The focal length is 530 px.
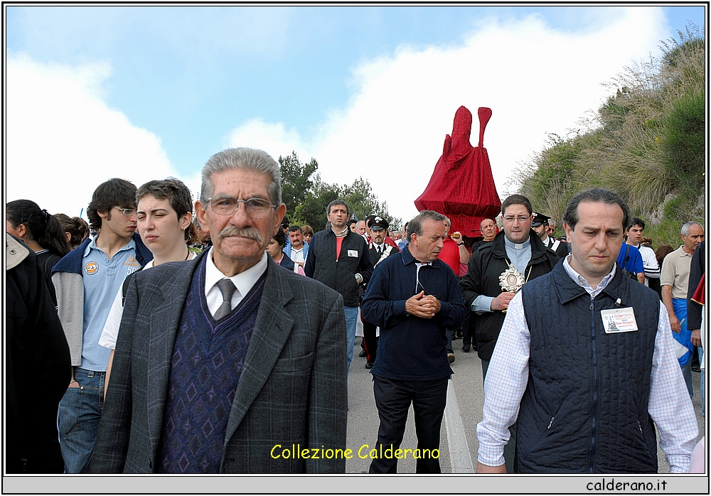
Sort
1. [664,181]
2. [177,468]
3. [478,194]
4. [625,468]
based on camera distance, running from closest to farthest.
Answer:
[177,468] < [625,468] < [478,194] < [664,181]

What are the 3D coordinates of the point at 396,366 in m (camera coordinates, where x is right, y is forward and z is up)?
(0.32, 4.16, -0.94)

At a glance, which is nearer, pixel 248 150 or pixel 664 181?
pixel 248 150

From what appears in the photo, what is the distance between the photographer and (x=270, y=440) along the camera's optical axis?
1927 millimetres

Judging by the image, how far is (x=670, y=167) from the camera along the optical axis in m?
17.0

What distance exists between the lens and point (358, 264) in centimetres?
738

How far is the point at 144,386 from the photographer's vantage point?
197 centimetres

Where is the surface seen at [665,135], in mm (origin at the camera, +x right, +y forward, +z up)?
(9865, 16750, 3582)

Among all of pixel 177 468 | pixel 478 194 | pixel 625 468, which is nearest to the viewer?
pixel 177 468

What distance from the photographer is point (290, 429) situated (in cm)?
196

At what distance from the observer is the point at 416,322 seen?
4254 millimetres

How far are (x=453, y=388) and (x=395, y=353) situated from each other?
3170 mm

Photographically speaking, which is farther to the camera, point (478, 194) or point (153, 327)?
point (478, 194)

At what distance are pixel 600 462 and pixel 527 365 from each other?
1.71 feet

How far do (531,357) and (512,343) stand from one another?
0.35 ft

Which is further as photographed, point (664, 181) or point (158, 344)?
point (664, 181)

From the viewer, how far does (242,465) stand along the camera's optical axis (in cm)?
190

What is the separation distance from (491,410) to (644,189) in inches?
728

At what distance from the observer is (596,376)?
7.92ft

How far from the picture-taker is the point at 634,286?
8.50ft

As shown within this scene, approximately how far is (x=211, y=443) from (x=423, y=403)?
2.59 meters

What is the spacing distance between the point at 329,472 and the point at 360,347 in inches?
336

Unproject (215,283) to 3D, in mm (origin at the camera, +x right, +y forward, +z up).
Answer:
(-549, 2070, -138)
